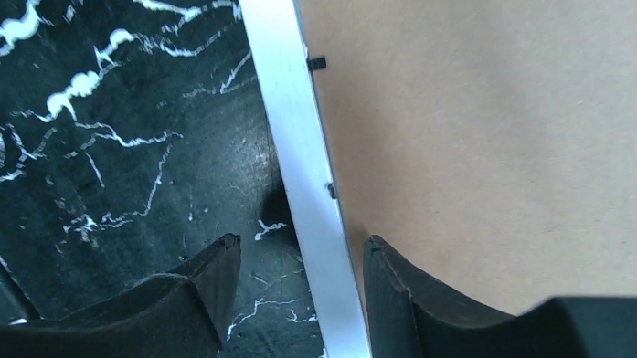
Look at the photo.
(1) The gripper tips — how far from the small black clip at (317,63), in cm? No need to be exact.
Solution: 7
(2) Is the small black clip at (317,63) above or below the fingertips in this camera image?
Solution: above
